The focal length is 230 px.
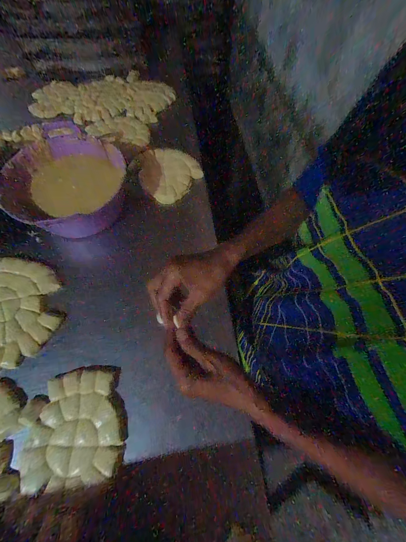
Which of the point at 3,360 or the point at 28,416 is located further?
the point at 3,360

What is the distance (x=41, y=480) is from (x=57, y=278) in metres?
0.375

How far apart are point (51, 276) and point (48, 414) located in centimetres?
28.8

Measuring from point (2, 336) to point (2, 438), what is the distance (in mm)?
183

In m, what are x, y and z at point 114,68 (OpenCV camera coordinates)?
(-0.341, -0.781, 0.867)

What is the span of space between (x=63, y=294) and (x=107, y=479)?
14.35 inches

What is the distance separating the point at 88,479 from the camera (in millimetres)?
369

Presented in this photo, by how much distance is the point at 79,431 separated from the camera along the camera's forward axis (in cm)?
40.5

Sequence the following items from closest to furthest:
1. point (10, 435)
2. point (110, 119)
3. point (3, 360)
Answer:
point (10, 435)
point (3, 360)
point (110, 119)

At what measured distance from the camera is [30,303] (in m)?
0.494

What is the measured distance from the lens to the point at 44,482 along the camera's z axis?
36.7 centimetres

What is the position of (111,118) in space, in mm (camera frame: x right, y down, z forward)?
(-308, -513, 758)

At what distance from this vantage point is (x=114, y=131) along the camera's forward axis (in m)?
0.729

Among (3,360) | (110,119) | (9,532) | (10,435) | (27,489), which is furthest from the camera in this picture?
(110,119)

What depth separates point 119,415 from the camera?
1.347ft

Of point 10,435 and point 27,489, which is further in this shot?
point 10,435

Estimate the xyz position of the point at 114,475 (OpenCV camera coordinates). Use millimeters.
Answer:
(-146, 336, 372)

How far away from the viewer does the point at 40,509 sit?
0.344 metres

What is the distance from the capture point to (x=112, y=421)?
40.6 cm

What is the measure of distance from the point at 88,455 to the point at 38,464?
0.080m

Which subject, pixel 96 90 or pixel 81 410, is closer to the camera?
pixel 81 410

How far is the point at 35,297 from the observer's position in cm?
50.1
